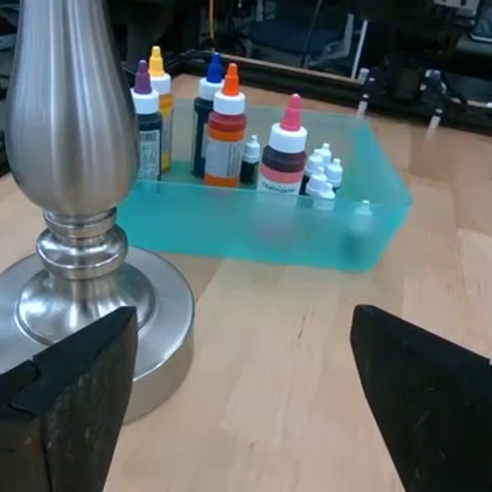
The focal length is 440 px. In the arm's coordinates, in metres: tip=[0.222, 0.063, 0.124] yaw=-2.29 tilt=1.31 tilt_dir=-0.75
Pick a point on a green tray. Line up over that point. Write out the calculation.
Green tray: at (274, 235)
Spot straight below the gripper: below the image
Error right in the image ≈ 0.050 m
Error up in the image ≈ 0.210 m
Image right, in the arm's axes = (cos(yaw), sin(yaw)) = (cos(-2.29), sin(-2.29)) = (-0.659, -0.752)
Image up, in the arm's axes = (-sin(yaw), cos(yaw)) = (0.752, -0.659)
Move = error right × image right + error up × image up = 0.050 × (-0.659, -0.752) + 0.210 × (0.752, -0.659) = (0.125, -0.176) m
Target = tip + move = (0.222, 0.063) + (0.125, -0.176) = (0.347, -0.113) m
Length of the move = √(0.125² + (-0.176)²) = 0.216 m
Lined up before moving (within 0.02 m)? 0.216 ≥ 0.02, so no
